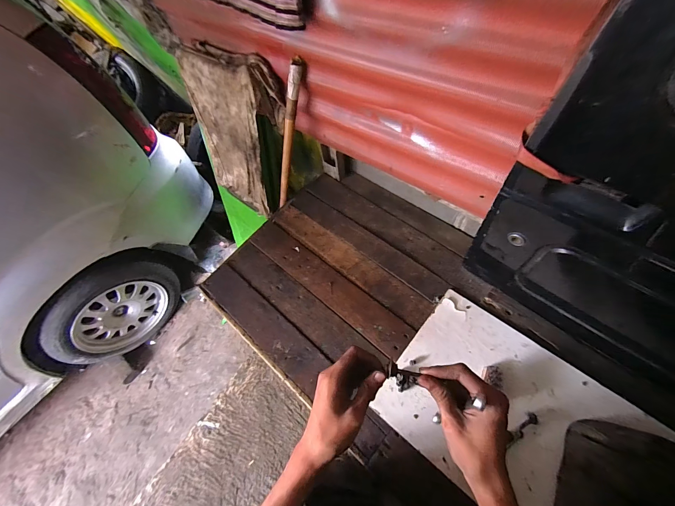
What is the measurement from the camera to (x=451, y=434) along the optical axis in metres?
0.311

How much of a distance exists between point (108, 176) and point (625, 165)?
1440 mm

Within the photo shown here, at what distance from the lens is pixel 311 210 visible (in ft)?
3.193

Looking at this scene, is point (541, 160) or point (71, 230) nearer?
point (541, 160)

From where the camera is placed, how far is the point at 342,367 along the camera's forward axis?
0.347 metres

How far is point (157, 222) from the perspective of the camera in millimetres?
1326

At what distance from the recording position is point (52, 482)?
1.280 meters

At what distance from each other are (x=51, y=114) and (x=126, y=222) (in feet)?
1.351

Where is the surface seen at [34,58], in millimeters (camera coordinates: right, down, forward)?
(-868, -558, 851)

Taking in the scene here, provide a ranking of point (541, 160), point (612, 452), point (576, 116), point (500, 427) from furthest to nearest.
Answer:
point (612, 452), point (541, 160), point (576, 116), point (500, 427)

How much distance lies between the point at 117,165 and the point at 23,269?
1.534ft

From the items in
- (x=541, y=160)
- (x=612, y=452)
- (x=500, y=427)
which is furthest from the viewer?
(x=612, y=452)

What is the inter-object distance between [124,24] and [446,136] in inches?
72.11

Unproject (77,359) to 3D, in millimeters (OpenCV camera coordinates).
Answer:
(-1137, 464, 1297)

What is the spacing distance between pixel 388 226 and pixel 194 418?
1.248 meters

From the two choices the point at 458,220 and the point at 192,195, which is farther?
the point at 192,195

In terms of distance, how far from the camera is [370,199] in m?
0.995

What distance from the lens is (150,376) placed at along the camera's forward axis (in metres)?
1.490

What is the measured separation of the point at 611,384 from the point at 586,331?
0.372ft

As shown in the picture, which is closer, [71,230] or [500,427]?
[500,427]

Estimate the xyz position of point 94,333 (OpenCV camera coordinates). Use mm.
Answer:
(-1066, 354, 1301)

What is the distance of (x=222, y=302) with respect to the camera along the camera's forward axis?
84.5 centimetres

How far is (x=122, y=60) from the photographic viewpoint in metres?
1.933
